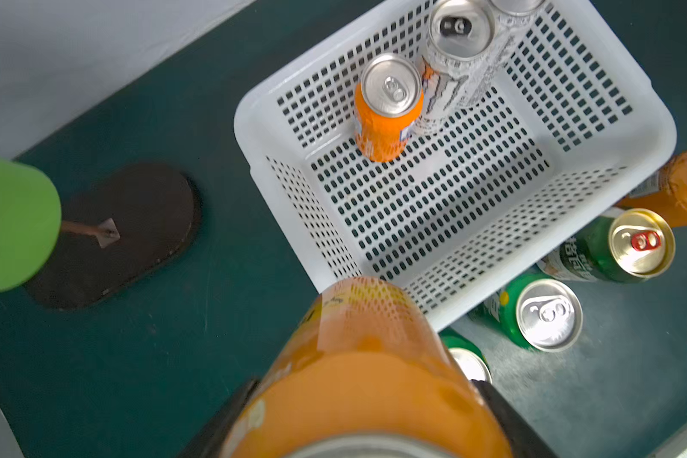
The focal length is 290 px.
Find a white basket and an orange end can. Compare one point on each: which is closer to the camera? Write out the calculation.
White basket: at (440, 221), depth ≈ 35.7 cm
Orange end can: at (389, 87), depth ≈ 25.2 cm
Comparison: 25.2 < 35.7
Closer to the camera: orange end can
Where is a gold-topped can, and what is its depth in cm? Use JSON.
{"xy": [623, 249], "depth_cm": 24.4}
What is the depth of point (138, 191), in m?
0.349
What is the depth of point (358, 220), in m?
0.355
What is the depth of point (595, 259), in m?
0.257
